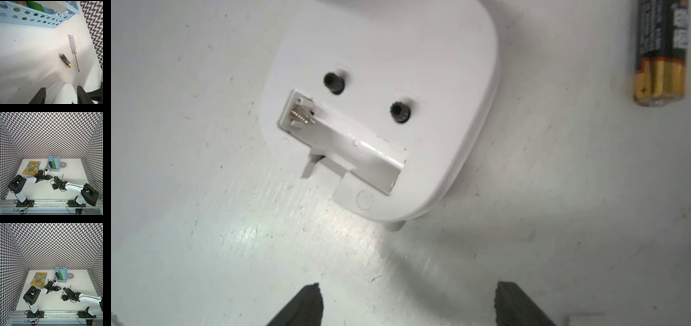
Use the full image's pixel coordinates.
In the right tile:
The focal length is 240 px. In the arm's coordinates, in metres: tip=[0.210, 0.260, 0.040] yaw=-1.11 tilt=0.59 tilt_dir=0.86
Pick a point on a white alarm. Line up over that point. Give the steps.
White alarm: at (389, 40)
Going straight down, the gripper lands at: (408, 265)
Gap right in the image ≈ 0.000 m
Gap up in the image ≈ 0.092 m
Image right, in the arm's axes = (cos(yaw), sin(yaw)) = (cos(-1.11), sin(-1.11)) = (0.445, -0.896)
Image up, in the arm's axes = (-sin(yaw), cos(yaw)) = (0.896, 0.445)
Move = gap right × image right + gap up × image up = 0.000 × (0.445, -0.896) + 0.092 × (0.896, 0.445) = (0.082, 0.041) m
Target = tip + move = (0.210, 0.260) + (0.082, 0.041) = (0.292, 0.301) m
Length of the move = √(0.082² + 0.041²) = 0.092 m
Lined up to begin with (within 0.02 m)? 0.092 ≥ 0.02, so no
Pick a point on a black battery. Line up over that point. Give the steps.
Black battery: at (663, 32)
Going straight down, the gripper lands at: (408, 265)
Gap right in the image ≈ 0.102 m
Gap up in the image ≈ 0.095 m
Image right, in the arm's axes = (cos(yaw), sin(yaw)) = (cos(-1.11), sin(-1.11)) = (0.445, -0.896)
Image up, in the arm's axes = (-sin(yaw), cos(yaw)) = (0.896, 0.445)
Move = gap right × image right + gap up × image up = 0.102 × (0.445, -0.896) + 0.095 × (0.896, 0.445) = (0.131, -0.049) m
Target = tip + move = (0.210, 0.260) + (0.131, -0.049) = (0.341, 0.211) m
Length of the move = √(0.131² + (-0.049)²) = 0.140 m
Lined up to begin with (within 0.02 m)? 0.140 ≥ 0.02, so no
